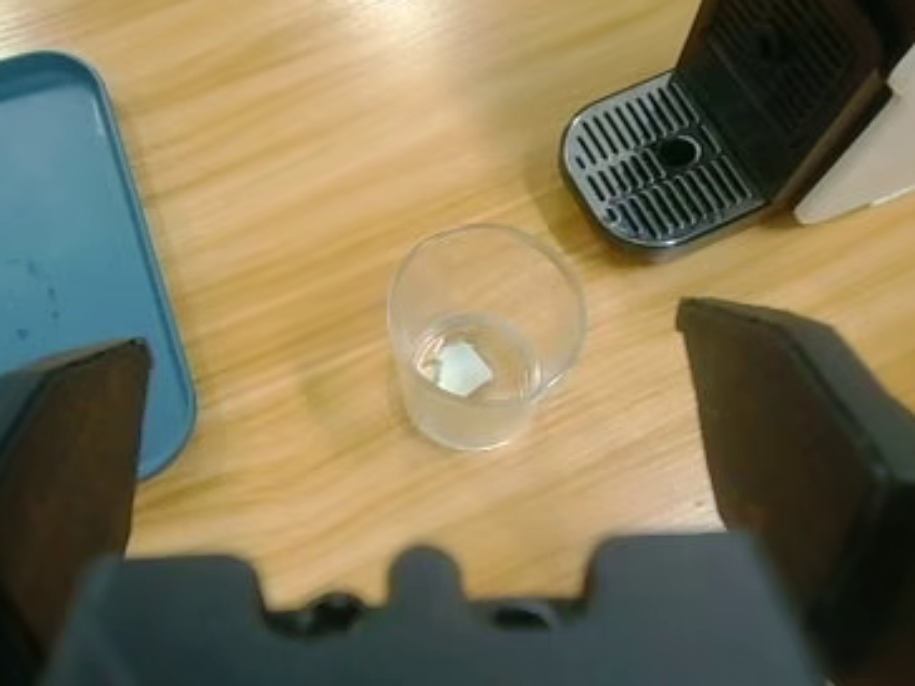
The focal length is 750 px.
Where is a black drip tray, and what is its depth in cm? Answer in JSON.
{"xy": [647, 167], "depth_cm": 34.8}
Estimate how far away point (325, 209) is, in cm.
37.0
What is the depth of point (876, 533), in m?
0.076
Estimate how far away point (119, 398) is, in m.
0.110
